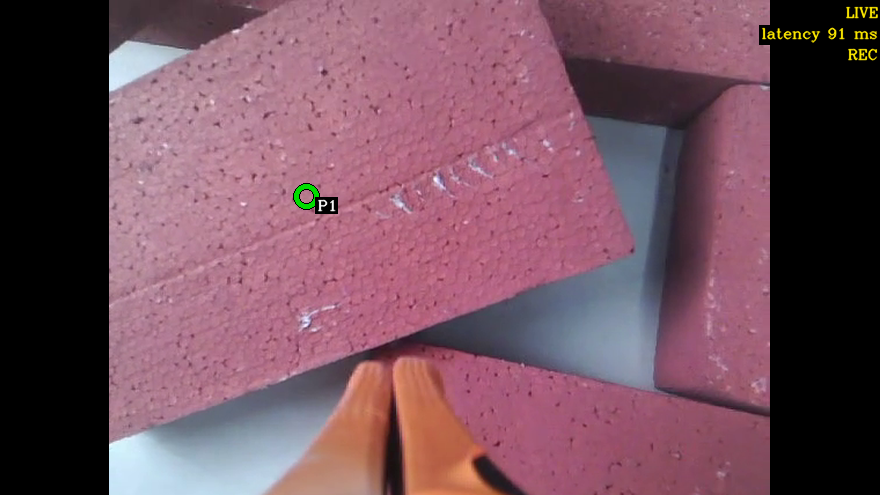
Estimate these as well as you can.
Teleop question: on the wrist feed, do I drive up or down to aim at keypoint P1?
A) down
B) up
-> B
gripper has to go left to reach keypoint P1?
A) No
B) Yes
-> B
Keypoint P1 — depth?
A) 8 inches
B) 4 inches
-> A
